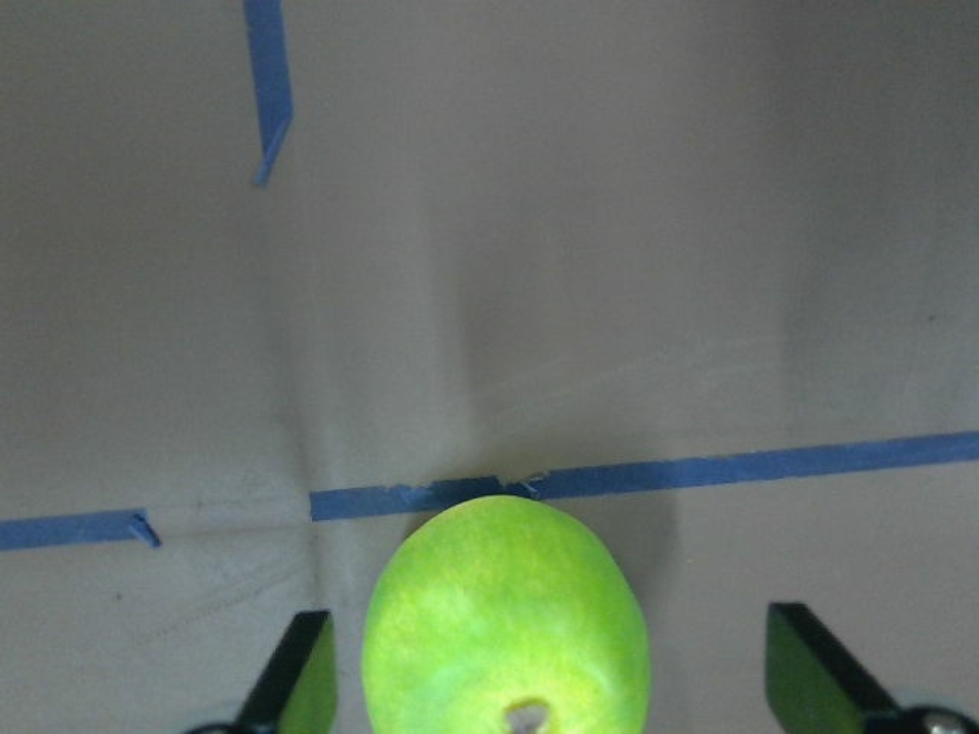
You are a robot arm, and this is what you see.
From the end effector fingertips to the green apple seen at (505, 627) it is 13 millimeters.
